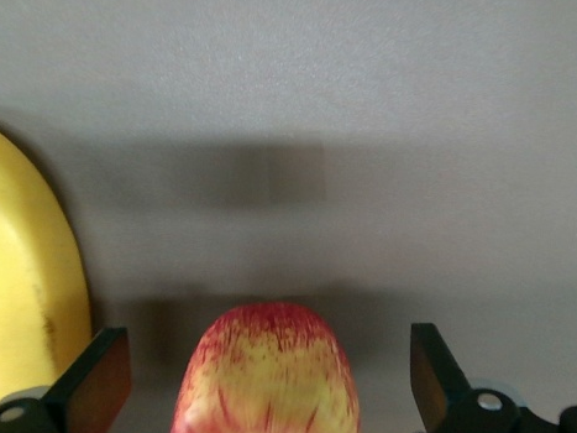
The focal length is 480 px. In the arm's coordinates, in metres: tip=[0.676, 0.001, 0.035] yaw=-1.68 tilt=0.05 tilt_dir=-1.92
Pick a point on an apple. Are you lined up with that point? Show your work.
Apple: pixel (265, 386)
Where the gripper would land: (273, 308)
Offset right in the picture ≈ -0.003 m
Offset up in the picture ≈ -0.013 m
Picture right, in the arm's axes = (cos(yaw), sin(yaw)) = (cos(-1.68), sin(-1.68)) = (-0.109, -0.994)
Picture up, in the arm's axes = (-sin(yaw), cos(yaw)) = (0.994, -0.109)
Move = offset right · picture right + offset up · picture up = -0.003 · (-0.109, -0.994) + (-0.013) · (0.994, -0.109) = (-0.013, 0.004) m
New position = tip + move = (0.676, 0.001) + (-0.013, 0.004) = (0.663, 0.005) m
Length of the move = √((-0.013)² + 0.004²) = 0.014 m
Lined up (within 0.02 m)? 0.014 < 0.02, so yes
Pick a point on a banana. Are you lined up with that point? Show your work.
Banana: pixel (4, 249)
Where the gripper would land: (273, 308)
Offset right in the picture ≈ -0.094 m
Offset up in the picture ≈ 0.030 m
Picture right, in the arm's axes = (cos(yaw), sin(yaw)) = (cos(-1.68), sin(-1.68)) = (-0.109, -0.994)
Picture up, in the arm's axes = (-sin(yaw), cos(yaw)) = (0.994, -0.109)
Move = offset right · picture right + offset up · picture up = -0.094 · (-0.109, -0.994) + 0.030 · (0.994, -0.109) = (0.040, 0.090) m
New position = tip + move = (0.676, 0.001) + (0.040, 0.090) = (0.716, 0.091) m
Length of the move = √(0.040² + 0.090²) = 0.098 m
Lined up (within 0.02 m)? 0.098 ≥ 0.02, so no
